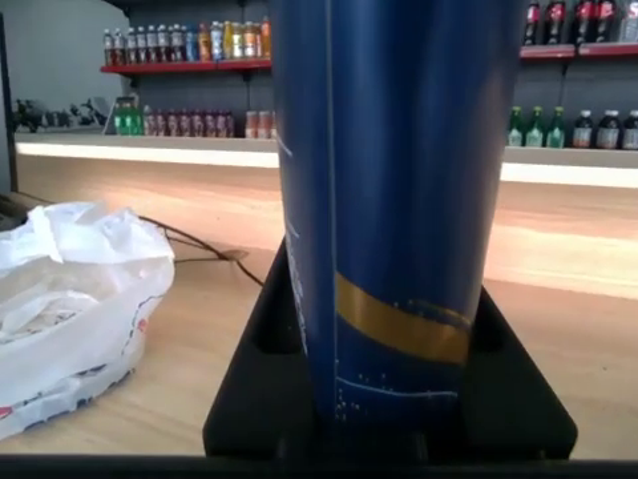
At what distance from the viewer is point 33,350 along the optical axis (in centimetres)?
28.6

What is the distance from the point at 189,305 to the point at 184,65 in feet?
6.210

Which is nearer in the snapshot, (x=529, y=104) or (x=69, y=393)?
(x=69, y=393)

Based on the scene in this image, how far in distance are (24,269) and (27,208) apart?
0.448m

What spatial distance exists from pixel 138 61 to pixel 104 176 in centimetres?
164.4

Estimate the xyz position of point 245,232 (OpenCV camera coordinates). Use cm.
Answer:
(-11.3, -1.1, 67.4)

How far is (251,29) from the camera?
1981 millimetres

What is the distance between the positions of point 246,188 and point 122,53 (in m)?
1.890

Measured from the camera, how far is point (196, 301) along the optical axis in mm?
502

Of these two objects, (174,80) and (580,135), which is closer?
(580,135)

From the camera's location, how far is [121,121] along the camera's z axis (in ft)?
7.291

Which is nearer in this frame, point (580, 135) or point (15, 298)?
point (15, 298)

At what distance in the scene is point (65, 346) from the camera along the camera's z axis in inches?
11.86

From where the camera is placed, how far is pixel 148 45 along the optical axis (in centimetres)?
208.1

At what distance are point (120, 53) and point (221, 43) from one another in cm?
52.0

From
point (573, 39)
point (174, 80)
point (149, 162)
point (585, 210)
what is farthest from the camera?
point (174, 80)

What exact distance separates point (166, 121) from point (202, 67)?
342 millimetres

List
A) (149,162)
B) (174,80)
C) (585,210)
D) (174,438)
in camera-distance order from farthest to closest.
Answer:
(174,80), (149,162), (585,210), (174,438)

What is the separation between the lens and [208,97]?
2.325 metres

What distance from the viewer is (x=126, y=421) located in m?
0.297

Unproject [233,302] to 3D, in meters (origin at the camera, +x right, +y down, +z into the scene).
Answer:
(-0.098, 0.073, 0.502)

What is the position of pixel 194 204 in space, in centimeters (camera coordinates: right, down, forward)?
(-19.7, -5.6, 69.4)

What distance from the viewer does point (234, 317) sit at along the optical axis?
46.3 centimetres
